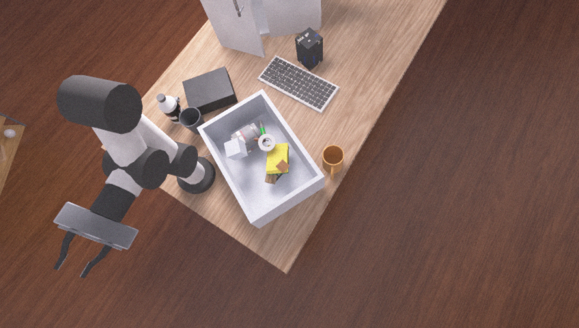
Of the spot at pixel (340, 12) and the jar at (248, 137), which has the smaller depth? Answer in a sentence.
From the camera's viewpoint, the closer of the spot at pixel (340, 12) and the jar at (248, 137) is the jar at (248, 137).
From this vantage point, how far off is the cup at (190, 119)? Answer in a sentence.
The range from the camera to the cup at (190, 119) is 1.096 metres.
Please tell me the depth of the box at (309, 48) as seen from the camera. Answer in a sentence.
From where the picture was taken, the box at (309, 48) is about 1.042 metres away.
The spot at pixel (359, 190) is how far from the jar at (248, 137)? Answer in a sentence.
In the real scene, the jar at (248, 137) and the spot at pixel (359, 190) are separated by 0.915 metres, point to point.
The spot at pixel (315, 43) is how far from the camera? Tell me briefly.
The spot at pixel (315, 43) sits 1.043 metres from the camera.
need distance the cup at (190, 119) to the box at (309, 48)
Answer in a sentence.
The actual distance between the cup at (190, 119) and the box at (309, 48) is close to 0.509 metres.
